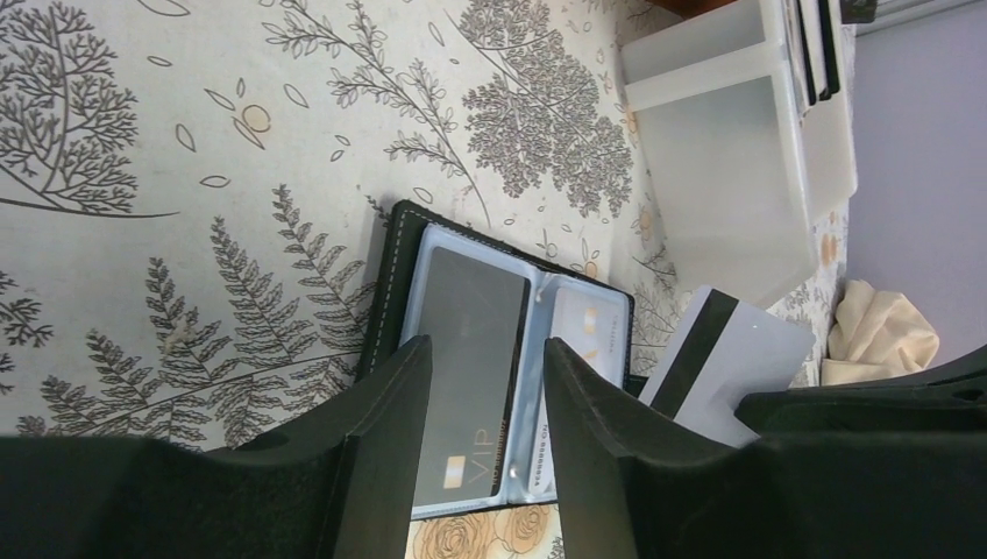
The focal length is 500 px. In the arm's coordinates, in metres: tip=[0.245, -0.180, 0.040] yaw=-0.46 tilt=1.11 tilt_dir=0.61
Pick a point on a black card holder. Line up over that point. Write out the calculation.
Black card holder: pixel (412, 218)
Where the gripper would land: (417, 340)
Offset right in the picture ≈ -0.010 m
Offset up in the picture ≈ 0.040 m
Picture right, in the arm's axes = (cos(yaw), sin(yaw)) = (cos(-0.46), sin(-0.46)) = (0.896, -0.444)
Picture up, in the arm's axes = (-sin(yaw), cos(yaw)) = (0.444, 0.896)
Move = offset right × picture right + offset up × picture up = -0.010 × (0.896, -0.444) + 0.040 × (0.444, 0.896) = (0.009, 0.040) m
Goal = tip + move = (0.245, -0.180) + (0.009, 0.040) = (0.254, -0.140) m
Distance to move = √(0.009² + 0.040²) = 0.041 m
Lined up before moving (within 0.02 m)? 0.041 ≥ 0.02, so no
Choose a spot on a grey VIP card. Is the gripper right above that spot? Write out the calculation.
Grey VIP card: pixel (474, 303)
Where the gripper would land: (417, 340)
Offset right in the picture ≈ 0.017 m
Offset up in the picture ≈ 0.013 m
Picture right, in the arm's axes = (cos(yaw), sin(yaw)) = (cos(-0.46), sin(-0.46)) = (0.896, -0.444)
Picture up, in the arm's axes = (-sin(yaw), cos(yaw)) = (0.444, 0.896)
Move = offset right × picture right + offset up × picture up = 0.017 × (0.896, -0.444) + 0.013 × (0.444, 0.896) = (0.021, 0.004) m
Goal = tip + move = (0.245, -0.180) + (0.021, 0.004) = (0.266, -0.176) m
Distance to move = √(0.021² + 0.004²) = 0.021 m
Lined up (within 0.02 m)? 0.021 ≥ 0.02, so no
